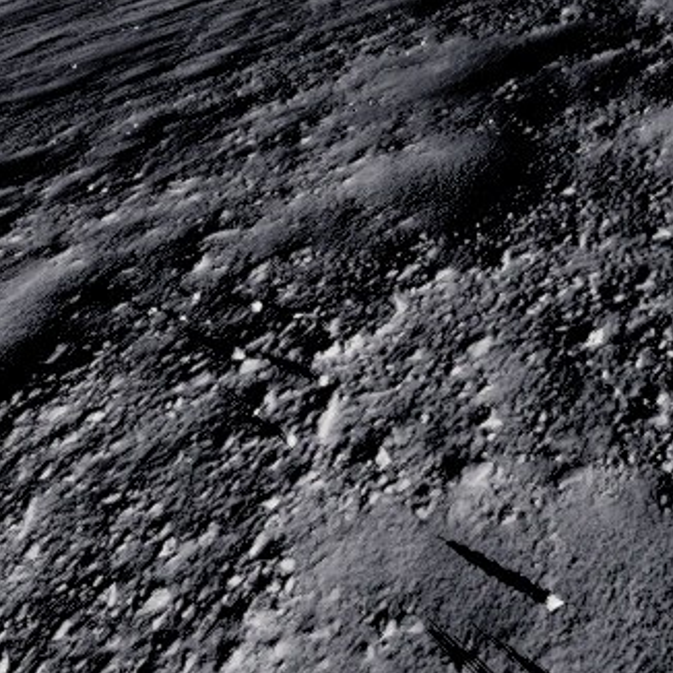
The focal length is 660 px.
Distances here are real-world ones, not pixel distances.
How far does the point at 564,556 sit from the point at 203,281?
6.51 feet

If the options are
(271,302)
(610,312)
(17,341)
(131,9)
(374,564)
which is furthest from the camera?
(131,9)

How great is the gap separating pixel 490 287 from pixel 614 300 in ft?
1.44

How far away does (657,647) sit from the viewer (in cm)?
134

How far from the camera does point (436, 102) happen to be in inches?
156

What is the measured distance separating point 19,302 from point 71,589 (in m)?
1.84

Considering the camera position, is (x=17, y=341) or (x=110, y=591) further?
(x=17, y=341)

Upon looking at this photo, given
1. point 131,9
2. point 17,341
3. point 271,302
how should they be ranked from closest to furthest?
point 271,302
point 17,341
point 131,9

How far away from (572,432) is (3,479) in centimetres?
183

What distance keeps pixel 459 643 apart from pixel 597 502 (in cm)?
47

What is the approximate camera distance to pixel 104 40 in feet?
31.0

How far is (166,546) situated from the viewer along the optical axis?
1913 mm

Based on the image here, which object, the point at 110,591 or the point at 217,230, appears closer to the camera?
the point at 110,591

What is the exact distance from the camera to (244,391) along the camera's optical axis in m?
2.33

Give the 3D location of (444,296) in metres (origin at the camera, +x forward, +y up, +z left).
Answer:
(2.43, 0.16, -0.41)

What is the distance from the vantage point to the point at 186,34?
8185 mm

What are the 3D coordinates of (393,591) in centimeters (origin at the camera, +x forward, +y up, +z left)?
(161, -60, -14)

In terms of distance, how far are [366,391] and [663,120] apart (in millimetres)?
2079

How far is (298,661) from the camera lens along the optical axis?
1.55 metres

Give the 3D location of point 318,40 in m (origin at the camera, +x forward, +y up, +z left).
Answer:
(6.01, 2.78, 0.15)

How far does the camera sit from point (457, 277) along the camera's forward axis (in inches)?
98.2

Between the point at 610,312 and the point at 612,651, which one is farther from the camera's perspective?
the point at 610,312

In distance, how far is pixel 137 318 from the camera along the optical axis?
2.90 m
